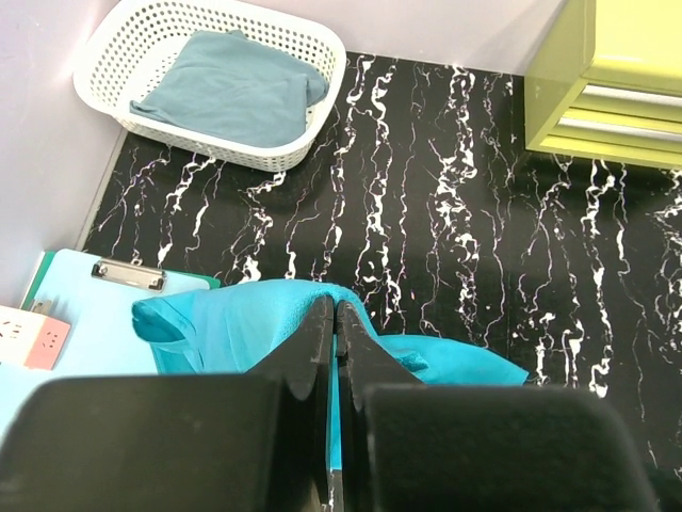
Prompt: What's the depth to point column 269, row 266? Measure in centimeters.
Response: 56.7

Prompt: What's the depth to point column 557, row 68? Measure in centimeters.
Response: 57.0

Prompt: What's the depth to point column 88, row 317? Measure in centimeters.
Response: 53.0

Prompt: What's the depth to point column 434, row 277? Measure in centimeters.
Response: 56.9

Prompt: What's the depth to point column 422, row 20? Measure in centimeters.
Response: 63.0

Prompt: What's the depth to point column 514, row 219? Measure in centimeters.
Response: 60.3

